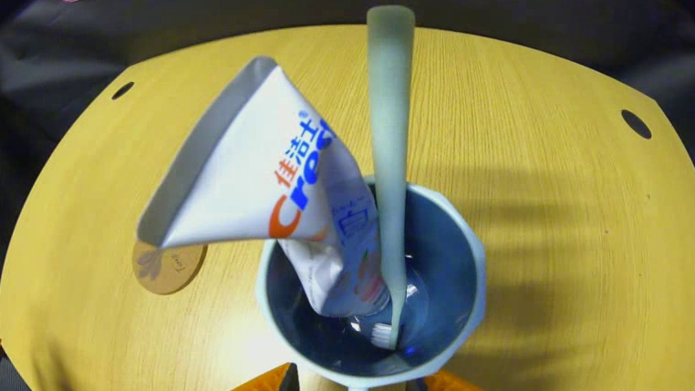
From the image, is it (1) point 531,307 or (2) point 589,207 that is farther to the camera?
(2) point 589,207

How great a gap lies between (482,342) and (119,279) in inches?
11.76

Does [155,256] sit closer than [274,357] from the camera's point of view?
No

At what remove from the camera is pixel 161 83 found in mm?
372

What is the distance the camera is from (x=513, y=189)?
20.3 cm

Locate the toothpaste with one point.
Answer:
(264,181)

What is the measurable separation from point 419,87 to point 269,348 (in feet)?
0.966

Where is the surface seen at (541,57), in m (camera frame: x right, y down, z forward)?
(0.281, -0.253, 0.320)

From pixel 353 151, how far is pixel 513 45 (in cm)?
35.3

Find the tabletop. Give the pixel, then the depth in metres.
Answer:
(570, 253), 0.169 metres

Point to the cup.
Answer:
(444,272)

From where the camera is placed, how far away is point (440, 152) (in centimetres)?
22.8

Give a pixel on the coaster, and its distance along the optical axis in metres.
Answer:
(170,264), 0.195 metres

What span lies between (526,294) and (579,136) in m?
0.208

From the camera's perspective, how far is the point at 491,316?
0.507ft

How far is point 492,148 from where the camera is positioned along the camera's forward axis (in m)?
0.227

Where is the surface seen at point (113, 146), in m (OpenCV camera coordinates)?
(-0.316, -0.095, 0.300)

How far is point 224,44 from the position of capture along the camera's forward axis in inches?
16.25

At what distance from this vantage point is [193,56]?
409 mm

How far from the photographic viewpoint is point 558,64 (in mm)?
312

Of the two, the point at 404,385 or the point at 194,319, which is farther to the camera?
the point at 194,319
